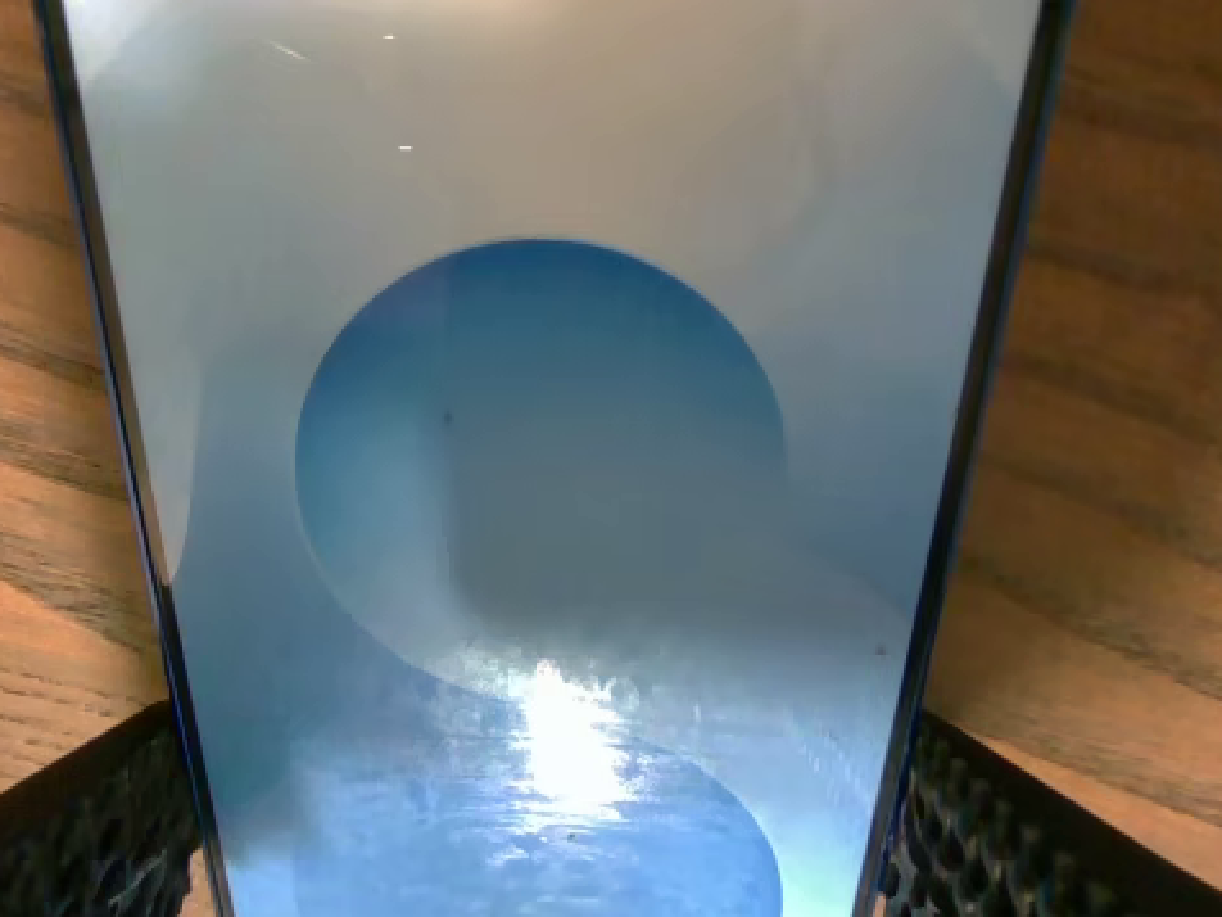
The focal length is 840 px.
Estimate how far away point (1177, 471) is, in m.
0.082
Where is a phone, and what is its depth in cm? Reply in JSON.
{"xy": [550, 258], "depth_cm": 7.1}
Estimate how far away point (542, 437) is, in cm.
7.6
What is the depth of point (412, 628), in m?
0.083
